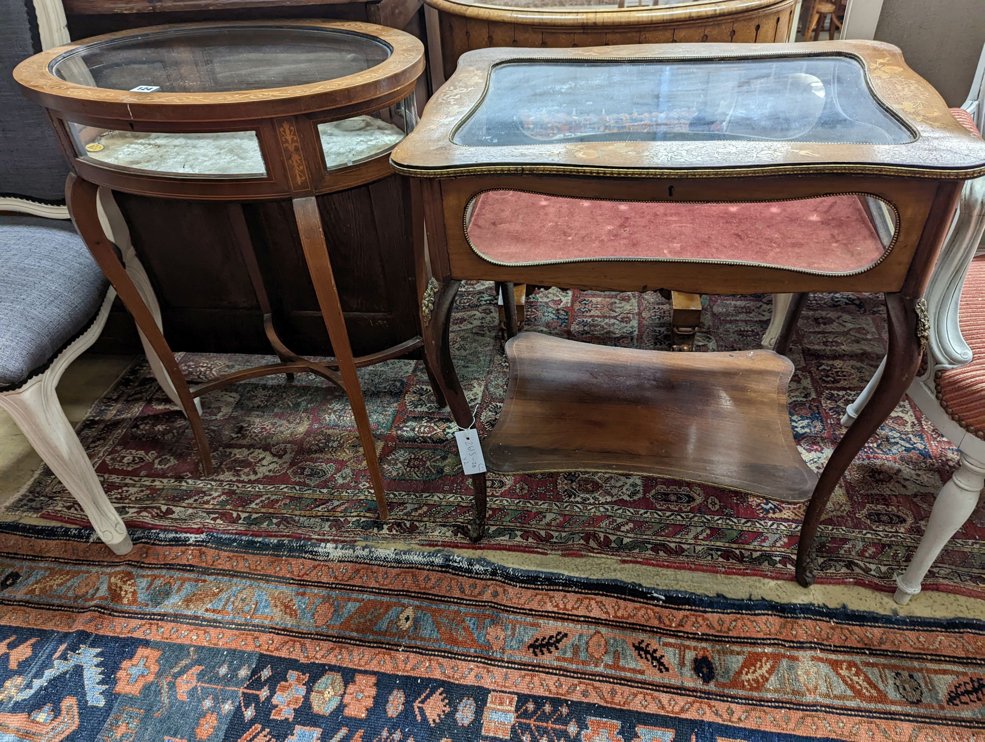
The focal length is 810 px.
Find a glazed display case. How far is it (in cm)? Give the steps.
Pixel: (234, 155)
Edges: (124, 33), (412, 348)
Size in pixels = √((412 - 124)² + (348 - 33)²) = 427 px
Actual size ≈ 57.9 cm
Distance = focal length × actual size / size in pixels = 810 × 57.9 / 427 = 109.8 cm
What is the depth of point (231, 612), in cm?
123.7
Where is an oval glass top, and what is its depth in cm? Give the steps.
Pixel: (221, 60)
Edges: (49, 66), (389, 51)
Size in pixels = √((389 - 49)² + (66 - 51)²) = 340 px
Actual size ≈ 49.7 cm
Distance = focal length × actual size / size in pixels = 810 × 49.7 / 340 = 118.4 cm
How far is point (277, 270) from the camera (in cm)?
162.6
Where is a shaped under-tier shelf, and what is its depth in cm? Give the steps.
Pixel: (649, 415)
Edges: (507, 400), (791, 433)
Size in pixels = √((791 - 507)² + (433 - 400)²) = 286 px
Actual size ≈ 47.5 cm
Distance = focal length × actual size / size in pixels = 810 × 47.5 / 286 = 134.5 cm
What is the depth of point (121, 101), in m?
0.976
